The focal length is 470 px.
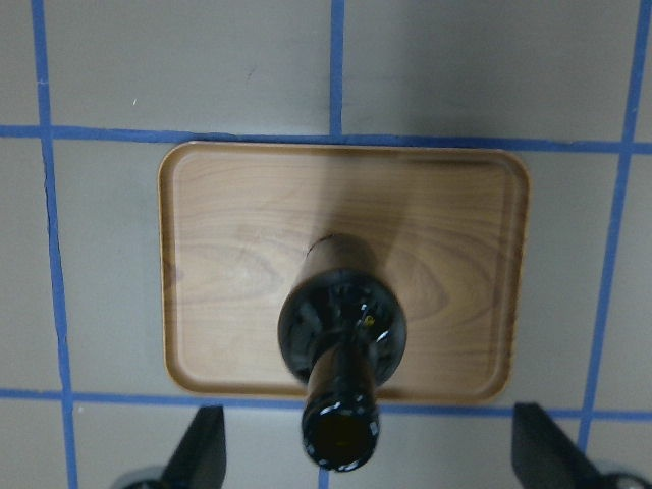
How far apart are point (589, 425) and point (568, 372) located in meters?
0.059

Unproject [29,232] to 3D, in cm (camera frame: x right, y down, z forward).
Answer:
(-26.5, -1.0, 41.3)

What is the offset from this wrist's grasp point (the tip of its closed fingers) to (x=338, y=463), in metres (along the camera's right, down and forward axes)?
(-0.009, 0.026, 0.021)

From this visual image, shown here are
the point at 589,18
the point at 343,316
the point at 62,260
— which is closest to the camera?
the point at 343,316

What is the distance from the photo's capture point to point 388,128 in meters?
0.393

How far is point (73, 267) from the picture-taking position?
418 millimetres

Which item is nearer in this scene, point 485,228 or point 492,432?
point 485,228

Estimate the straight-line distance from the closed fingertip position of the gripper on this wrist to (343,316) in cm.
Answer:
8.4

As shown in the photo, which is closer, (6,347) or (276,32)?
(276,32)

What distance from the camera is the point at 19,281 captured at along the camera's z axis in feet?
1.382

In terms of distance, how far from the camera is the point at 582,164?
397 millimetres

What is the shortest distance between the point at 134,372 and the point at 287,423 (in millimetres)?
150

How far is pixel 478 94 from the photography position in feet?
1.270

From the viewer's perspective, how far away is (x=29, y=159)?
0.401 m

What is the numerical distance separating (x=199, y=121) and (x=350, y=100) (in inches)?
5.03

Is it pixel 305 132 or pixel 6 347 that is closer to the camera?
pixel 305 132

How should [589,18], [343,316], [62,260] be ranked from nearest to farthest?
[343,316]
[589,18]
[62,260]

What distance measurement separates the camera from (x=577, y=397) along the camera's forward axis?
0.436 meters

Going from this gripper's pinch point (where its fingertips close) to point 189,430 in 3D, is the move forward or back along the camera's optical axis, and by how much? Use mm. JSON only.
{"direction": "back", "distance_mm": 30}

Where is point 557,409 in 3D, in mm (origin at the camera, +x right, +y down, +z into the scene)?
(212, 154, 438)

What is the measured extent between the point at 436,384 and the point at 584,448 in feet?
0.518

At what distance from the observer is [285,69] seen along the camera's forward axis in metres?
0.385

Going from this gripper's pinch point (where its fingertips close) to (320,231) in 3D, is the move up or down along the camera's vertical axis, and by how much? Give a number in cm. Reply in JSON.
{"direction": "up", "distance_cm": 6.9}

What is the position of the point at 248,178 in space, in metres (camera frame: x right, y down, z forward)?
(-0.070, -0.055, 0.401)

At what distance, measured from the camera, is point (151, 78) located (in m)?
0.388

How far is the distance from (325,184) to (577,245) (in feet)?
0.737

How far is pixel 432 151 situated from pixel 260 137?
0.145 meters
